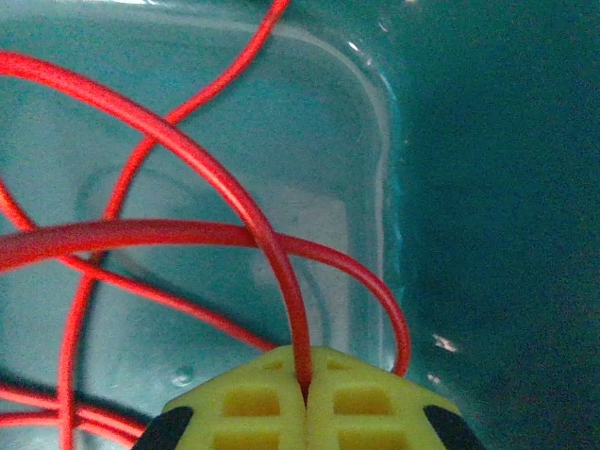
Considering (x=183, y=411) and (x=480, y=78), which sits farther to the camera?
(x=480, y=78)

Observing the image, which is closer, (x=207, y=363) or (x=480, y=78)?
(x=480, y=78)

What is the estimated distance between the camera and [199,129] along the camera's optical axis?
109 millimetres

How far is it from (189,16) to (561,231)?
0.354 ft

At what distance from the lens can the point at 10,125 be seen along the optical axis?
3.84 inches

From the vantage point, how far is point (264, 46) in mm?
111

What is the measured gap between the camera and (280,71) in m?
0.11

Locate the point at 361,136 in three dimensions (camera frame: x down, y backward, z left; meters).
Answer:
(-0.028, -0.118, -0.020)

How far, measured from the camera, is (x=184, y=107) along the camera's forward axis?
0.11m

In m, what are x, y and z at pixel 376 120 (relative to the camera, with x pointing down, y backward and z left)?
(-0.033, -0.117, -0.024)

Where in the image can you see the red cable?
(298, 329)

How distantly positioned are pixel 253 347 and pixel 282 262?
0.190ft

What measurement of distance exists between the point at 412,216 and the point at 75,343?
10.5 cm

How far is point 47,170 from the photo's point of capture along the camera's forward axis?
100 millimetres

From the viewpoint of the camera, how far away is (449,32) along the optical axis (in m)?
0.09

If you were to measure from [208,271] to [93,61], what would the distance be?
6.6 centimetres

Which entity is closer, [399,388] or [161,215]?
[399,388]

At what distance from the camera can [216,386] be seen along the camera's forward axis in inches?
2.75
